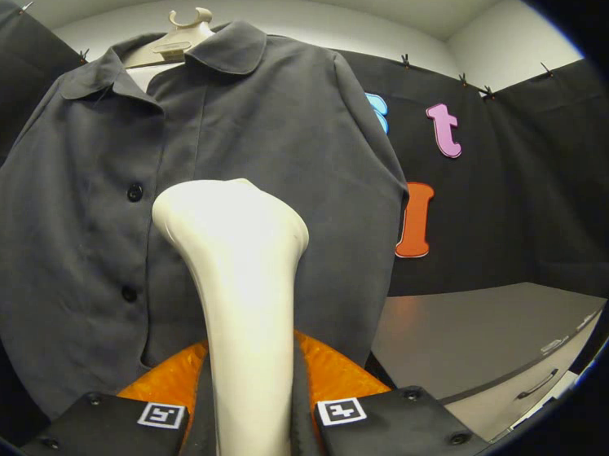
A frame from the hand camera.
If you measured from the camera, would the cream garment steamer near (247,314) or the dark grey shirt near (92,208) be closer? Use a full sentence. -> Weighing the cream garment steamer near (247,314) against the dark grey shirt near (92,208) for camera distance, the nearer is the cream garment steamer.
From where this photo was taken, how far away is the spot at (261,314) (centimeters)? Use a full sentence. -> In camera coordinates, the spot at (261,314) has a depth of 11.2 cm.
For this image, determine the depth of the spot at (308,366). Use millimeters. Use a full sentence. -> The camera sees the spot at (308,366) at a depth of 106 mm.
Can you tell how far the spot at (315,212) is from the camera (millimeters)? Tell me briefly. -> The depth of the spot at (315,212) is 211 mm.
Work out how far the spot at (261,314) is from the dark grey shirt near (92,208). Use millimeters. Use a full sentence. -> A straight line from the spot at (261,314) to the dark grey shirt near (92,208) would be 185 mm long.
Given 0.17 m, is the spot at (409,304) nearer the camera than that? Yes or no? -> no
